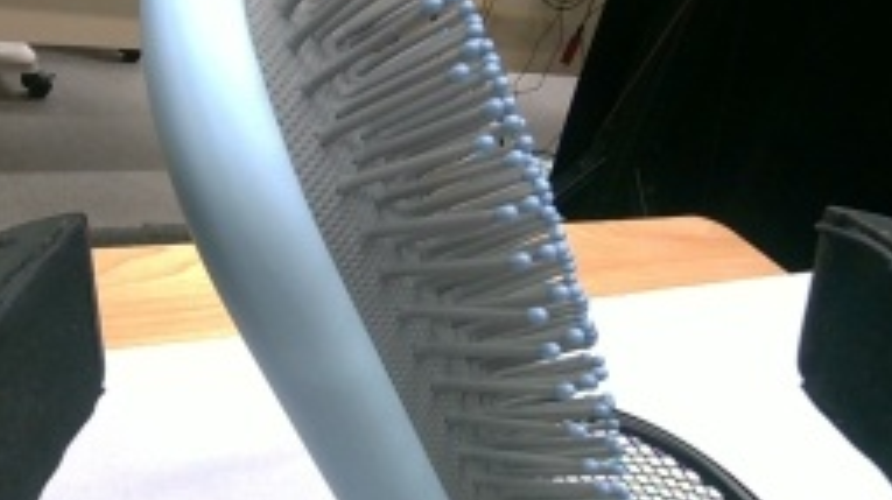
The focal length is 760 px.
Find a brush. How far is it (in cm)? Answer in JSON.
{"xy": [358, 173], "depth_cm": 8.5}
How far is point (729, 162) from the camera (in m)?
1.48
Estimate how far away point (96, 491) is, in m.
0.25
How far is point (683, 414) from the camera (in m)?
0.35
